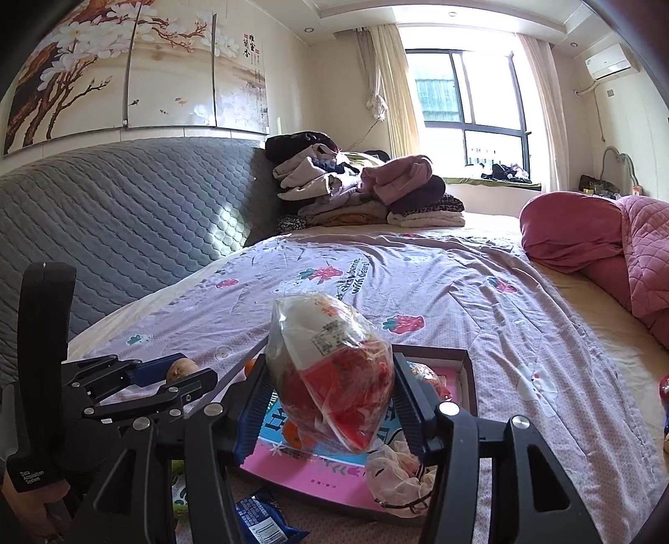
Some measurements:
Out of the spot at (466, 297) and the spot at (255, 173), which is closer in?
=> I'd say the spot at (466, 297).
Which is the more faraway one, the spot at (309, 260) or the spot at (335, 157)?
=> The spot at (335, 157), I'd say.
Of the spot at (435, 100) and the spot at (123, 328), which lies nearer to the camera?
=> The spot at (123, 328) is the nearer one.
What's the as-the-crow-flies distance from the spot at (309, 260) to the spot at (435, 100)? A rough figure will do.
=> Somewhere around 129 inches.
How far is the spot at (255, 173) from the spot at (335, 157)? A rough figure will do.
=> Around 19 inches.
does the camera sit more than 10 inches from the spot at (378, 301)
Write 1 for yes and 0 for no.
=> 1
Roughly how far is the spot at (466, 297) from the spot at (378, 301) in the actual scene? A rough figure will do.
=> Somewhere around 7 inches.
